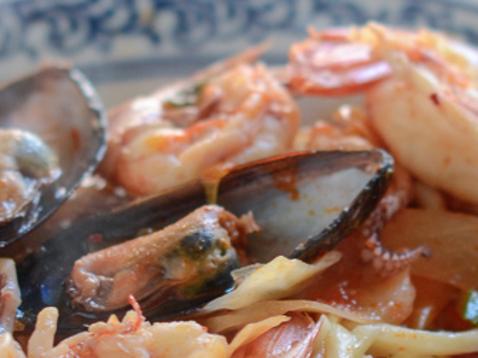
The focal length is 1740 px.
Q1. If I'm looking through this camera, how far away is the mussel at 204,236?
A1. 34 centimeters

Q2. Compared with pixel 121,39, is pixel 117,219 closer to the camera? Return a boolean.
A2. true

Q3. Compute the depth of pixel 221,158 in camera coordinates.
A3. 36 centimeters

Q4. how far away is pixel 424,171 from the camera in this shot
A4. 37 centimeters

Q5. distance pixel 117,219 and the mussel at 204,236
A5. 3 centimeters

